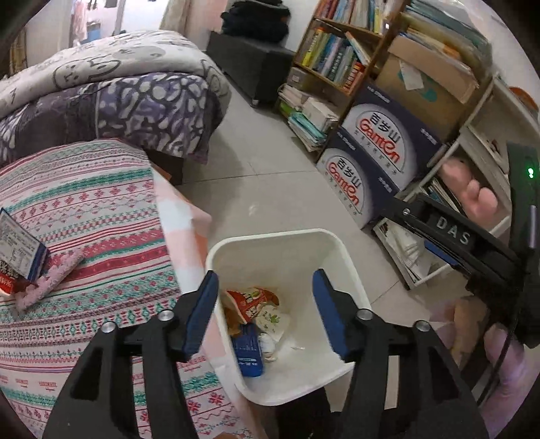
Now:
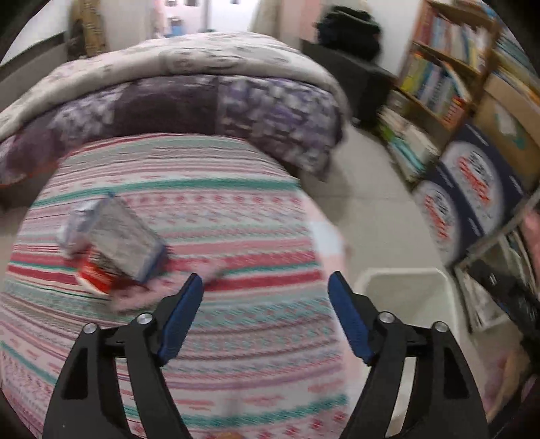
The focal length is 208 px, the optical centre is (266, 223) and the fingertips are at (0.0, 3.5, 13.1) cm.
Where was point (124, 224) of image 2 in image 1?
[13, 232]
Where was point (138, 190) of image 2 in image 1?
[29, 204]
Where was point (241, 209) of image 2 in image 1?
[100, 202]
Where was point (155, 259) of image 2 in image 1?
[41, 259]
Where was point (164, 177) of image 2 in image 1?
[47, 188]
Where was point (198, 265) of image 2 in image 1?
[67, 258]
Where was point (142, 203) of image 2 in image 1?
[32, 214]
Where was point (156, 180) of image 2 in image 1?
[41, 192]
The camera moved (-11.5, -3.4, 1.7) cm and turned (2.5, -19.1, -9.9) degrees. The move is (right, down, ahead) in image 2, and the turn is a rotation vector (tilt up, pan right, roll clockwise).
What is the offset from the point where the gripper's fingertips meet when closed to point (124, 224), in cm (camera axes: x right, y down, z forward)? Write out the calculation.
Same point in image 1: (13, 232)
Lens distortion: too large to triangulate
Depth ≈ 18.4 cm
Right of the camera ≈ -15.0 cm
Down from the camera ≈ 0.1 cm
From the fingertips = (right, down, depth) − fingertips = (-15.0, 0.1, 18.4) − (0.0, 3.5, 13.1) = (-15.0, -3.4, 5.3) cm
Would the fingertips close on that exact spot? no
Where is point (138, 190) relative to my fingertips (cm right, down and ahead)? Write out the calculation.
Same point in image 1: (29, 204)
Lens distortion: too large to triangulate
Depth ≈ 27.4 cm
Right of the camera ≈ -19.6 cm
Down from the camera ≈ -5.0 cm
From the fingertips = (right, down, depth) − fingertips = (-19.6, -5.0, 27.4) − (0.0, 3.5, 13.1) = (-19.6, -8.5, 14.3) cm
Would the fingertips close on that exact spot? no
